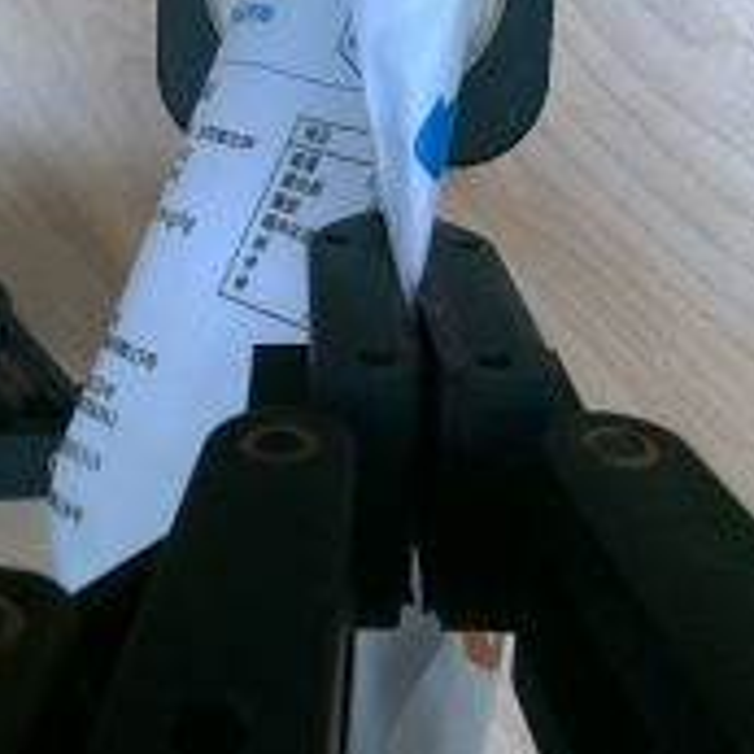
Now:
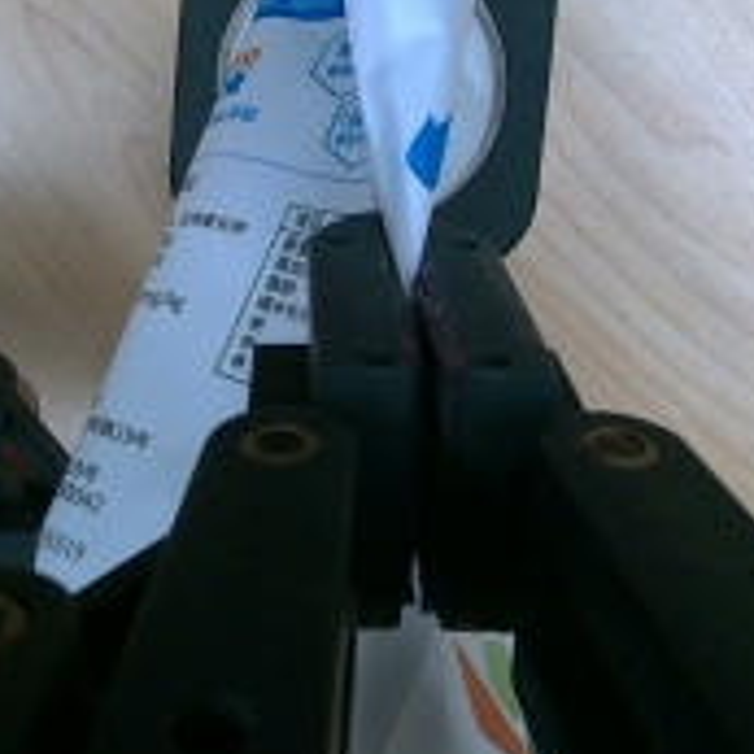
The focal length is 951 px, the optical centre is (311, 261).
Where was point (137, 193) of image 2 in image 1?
[134, 118]
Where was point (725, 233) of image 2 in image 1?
[753, 135]
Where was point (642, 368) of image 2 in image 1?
[669, 281]
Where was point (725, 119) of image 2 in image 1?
[750, 14]
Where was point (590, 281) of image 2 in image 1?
[611, 191]
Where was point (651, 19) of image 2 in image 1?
out of view
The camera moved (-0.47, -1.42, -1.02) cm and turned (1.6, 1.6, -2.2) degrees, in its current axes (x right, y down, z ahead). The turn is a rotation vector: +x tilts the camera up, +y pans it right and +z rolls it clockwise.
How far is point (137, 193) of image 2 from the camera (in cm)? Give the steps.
In image 1: (134, 118)
Lens distortion: small
With the camera's turn undone = (134, 118) rotated by (-1.6, -1.6, 2.2) degrees = (112, 137)
Shift in y = 137 − 193 = -56 px
Pixels from centre = 137 − 261 = -124 px
Depth = (focal length × move down − pixels from centre × move ahead) / shift = (951 × (-1.42) − (-124) × (-1.02)) / (-56) = (-1350.42 − 126.48) / (-56) = -1476.9 / (-56) = 26.4 cm
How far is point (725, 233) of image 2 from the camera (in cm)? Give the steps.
In image 1: (753, 135)
Lens distortion: small
With the camera's turn undone = (753, 135) rotated by (-1.6, -1.6, 2.2) degrees = (724, 180)
Shift in y = 180 − 233 = -53 px
Pixels from centre = 180 − 261 = -81 px
Depth = (focal length × move down − pixels from centre × move ahead) / shift = (951 × (-1.42) − (-81) × (-1.02)) / (-53) = (-1350.42 − 82.62) / (-53) = -1433.04 / (-53) = 27.0 cm
